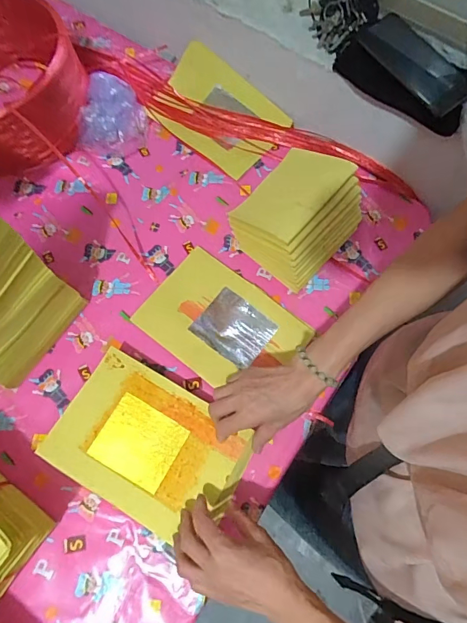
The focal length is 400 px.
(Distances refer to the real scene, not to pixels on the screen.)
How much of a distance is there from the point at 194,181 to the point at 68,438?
452 mm

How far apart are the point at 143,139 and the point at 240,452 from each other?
557 millimetres

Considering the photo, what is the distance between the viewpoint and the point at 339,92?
2.010ft

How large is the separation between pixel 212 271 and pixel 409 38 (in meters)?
0.44

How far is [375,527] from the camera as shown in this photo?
16.01 inches

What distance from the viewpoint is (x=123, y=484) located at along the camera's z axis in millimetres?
502

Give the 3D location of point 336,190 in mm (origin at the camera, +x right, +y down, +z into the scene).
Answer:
(140, -166, 543)

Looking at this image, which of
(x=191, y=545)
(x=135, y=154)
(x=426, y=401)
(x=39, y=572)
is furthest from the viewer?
(x=135, y=154)

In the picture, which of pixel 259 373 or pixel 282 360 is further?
pixel 282 360

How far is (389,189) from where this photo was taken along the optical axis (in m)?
0.65

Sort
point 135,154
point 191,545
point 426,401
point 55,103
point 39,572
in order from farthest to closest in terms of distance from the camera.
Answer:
point 135,154 > point 55,103 > point 39,572 > point 191,545 > point 426,401

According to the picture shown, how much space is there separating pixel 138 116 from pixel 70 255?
28.4cm

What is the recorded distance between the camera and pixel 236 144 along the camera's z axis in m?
0.70

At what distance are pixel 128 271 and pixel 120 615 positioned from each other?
1.498 ft

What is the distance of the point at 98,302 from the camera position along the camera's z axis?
0.61 meters

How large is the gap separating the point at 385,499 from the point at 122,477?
31.2 centimetres

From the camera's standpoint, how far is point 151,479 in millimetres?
503

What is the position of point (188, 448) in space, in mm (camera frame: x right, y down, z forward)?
(-58, 178, 514)

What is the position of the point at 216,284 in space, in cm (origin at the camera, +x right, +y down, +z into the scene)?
(-2.7, -4.2, 61.2)

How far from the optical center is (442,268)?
367mm

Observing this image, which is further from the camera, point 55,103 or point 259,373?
point 55,103

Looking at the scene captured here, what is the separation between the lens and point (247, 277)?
623mm

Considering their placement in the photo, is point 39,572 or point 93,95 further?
point 93,95
